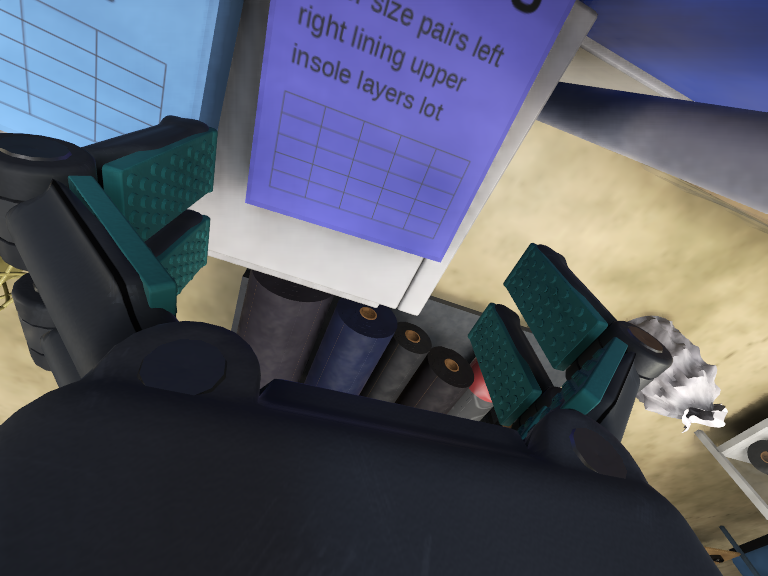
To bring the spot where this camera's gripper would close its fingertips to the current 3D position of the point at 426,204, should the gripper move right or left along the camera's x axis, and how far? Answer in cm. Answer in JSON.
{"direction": "right", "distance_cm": 2.5}

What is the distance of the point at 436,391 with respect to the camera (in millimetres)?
1470

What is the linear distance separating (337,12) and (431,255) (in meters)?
0.100

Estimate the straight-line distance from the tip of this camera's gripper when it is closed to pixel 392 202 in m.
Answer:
0.034

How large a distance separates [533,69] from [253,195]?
0.394 feet

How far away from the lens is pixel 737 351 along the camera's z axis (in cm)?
206.8

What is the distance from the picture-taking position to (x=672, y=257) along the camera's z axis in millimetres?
1676

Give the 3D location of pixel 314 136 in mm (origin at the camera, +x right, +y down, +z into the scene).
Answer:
(-28, -60, 134)

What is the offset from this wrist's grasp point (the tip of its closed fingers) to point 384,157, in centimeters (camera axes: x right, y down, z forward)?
(0.7, -4.0, 1.1)

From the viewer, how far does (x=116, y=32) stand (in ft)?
0.359

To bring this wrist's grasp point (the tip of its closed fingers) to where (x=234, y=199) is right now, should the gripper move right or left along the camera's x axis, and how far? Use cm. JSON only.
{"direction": "left", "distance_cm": 6.6}

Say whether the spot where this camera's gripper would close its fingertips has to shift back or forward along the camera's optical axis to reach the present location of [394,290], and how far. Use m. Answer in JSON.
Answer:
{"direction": "forward", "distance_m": 0.069}

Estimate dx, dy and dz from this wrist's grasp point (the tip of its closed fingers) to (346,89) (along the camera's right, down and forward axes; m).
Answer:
(-0.008, -0.060, -0.003)

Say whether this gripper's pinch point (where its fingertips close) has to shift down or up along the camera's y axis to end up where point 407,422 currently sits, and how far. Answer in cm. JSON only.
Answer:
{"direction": "down", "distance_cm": 3.2}

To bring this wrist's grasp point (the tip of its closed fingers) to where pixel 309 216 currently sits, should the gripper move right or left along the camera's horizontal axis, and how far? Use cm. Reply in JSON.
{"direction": "left", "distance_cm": 2.7}

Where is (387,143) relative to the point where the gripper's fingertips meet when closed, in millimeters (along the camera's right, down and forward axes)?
(8, -45, 8)

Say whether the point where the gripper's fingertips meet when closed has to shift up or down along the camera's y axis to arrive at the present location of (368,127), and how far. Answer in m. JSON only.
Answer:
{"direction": "up", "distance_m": 0.049}

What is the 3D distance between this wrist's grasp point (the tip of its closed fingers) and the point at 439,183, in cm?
4.7

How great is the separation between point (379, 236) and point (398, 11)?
83 mm

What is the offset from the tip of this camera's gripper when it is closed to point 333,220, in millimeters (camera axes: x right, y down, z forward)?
(-17, -17, 26)
